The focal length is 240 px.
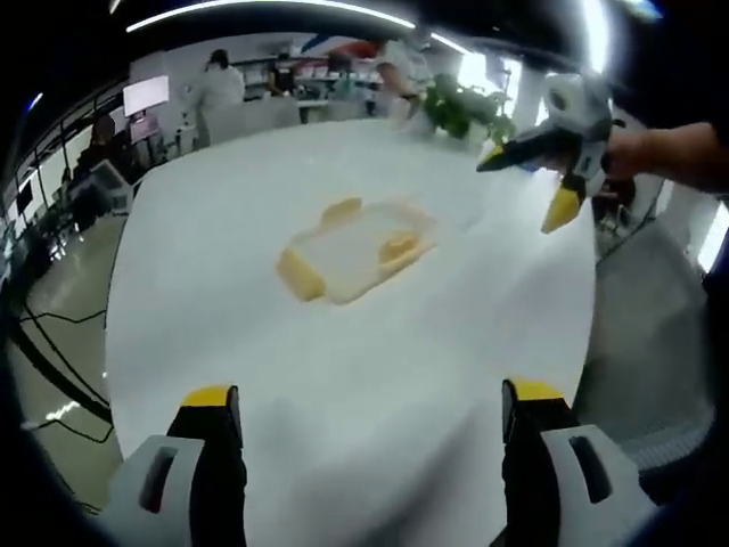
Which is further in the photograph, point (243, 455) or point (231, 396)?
point (243, 455)

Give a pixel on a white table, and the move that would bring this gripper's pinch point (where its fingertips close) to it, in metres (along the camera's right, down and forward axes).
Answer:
(342, 365), offset (-0.020, 0.019, 0.049)

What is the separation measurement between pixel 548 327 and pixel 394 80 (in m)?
1.668

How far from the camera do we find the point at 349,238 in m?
0.283

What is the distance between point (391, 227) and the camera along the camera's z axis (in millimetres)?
309

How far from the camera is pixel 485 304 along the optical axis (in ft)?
0.750

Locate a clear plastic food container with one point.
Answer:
(354,248)

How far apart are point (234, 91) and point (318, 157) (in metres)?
1.957

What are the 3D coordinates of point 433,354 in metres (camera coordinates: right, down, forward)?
(0.050, 0.066, 0.185)

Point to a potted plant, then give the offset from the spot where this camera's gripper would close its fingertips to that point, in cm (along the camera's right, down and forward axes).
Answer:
(456, 108), offset (30.0, -62.9, 54.3)

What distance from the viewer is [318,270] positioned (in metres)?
0.237

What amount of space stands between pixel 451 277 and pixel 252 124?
104.2 cm

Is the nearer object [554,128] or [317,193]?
[554,128]

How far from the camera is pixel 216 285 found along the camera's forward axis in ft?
0.715

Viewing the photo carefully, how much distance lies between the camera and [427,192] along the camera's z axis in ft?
1.358

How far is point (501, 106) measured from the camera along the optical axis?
64.8cm

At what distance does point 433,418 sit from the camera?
0.479 feet

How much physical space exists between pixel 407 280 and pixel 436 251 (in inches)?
2.74

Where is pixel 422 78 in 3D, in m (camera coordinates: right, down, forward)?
(0.362, -1.401, 1.287)

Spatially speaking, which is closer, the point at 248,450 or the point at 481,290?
the point at 248,450
